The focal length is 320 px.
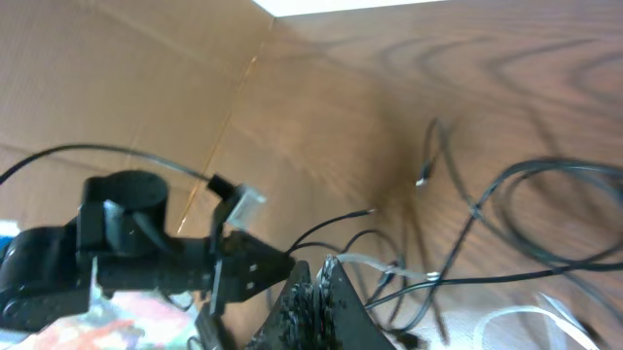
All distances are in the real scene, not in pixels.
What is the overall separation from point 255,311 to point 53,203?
63.5cm

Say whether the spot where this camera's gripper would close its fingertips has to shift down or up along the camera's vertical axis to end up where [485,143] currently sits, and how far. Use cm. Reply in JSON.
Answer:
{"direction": "up", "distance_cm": 7.2}

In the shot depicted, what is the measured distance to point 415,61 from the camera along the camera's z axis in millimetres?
499

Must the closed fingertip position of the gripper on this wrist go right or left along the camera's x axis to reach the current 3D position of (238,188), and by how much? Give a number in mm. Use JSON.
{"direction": "left", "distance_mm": 75}

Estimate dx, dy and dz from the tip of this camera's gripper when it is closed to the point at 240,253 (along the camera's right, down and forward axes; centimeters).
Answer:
(-7.4, 5.2, 25.0)

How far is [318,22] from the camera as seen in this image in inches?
29.38

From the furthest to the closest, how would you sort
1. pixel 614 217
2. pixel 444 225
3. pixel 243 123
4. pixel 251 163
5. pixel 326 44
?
pixel 243 123 → pixel 251 163 → pixel 326 44 → pixel 444 225 → pixel 614 217

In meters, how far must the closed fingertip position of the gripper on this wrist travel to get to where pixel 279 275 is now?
0.30

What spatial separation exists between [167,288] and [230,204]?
0.10 meters

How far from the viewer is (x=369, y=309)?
43.4cm

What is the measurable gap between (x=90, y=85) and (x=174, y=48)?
0.23m

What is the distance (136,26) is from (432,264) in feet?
2.80

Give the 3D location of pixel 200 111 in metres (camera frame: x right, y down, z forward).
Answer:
(-0.321, -0.185, 0.932)

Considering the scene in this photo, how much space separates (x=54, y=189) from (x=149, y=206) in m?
0.75

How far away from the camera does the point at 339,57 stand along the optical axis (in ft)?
2.12

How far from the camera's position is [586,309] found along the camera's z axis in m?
0.28

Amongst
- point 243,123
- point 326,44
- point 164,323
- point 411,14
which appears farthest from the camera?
point 164,323

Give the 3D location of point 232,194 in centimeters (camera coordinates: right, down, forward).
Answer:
(-8.1, 2.3, 33.5)

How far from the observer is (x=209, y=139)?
97.5 cm

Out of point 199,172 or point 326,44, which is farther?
point 199,172

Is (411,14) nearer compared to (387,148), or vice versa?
(387,148)

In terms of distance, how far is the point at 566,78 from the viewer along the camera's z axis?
1.111 feet

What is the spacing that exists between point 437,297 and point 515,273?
9.0 cm

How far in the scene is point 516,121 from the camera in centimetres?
36.4

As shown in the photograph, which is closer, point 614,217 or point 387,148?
point 614,217

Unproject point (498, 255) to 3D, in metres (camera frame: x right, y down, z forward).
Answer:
(0.206, 0.088, 0.339)

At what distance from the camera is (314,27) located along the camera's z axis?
0.75 metres
